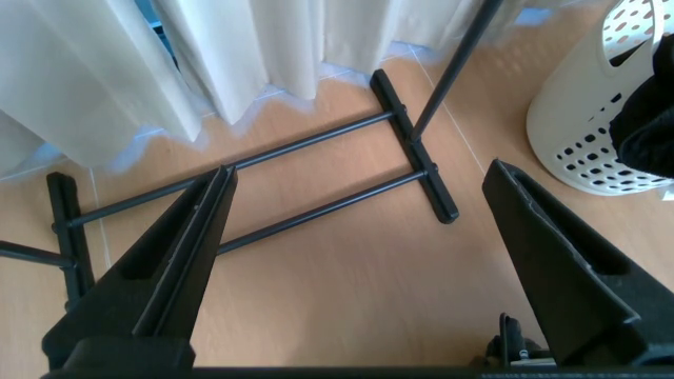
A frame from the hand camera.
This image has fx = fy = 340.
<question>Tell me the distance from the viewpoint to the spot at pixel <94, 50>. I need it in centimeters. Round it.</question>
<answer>53 centimeters</answer>
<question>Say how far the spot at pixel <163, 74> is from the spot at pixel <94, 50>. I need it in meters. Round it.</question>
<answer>0.10 meters</answer>
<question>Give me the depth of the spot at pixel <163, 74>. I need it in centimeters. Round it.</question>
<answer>57 centimeters</answer>
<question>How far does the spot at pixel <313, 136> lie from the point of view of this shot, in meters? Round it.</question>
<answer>0.80 meters</answer>
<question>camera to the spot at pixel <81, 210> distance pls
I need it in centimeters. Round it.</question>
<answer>73 centimeters</answer>
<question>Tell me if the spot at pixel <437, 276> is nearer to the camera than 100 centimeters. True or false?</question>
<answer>True</answer>
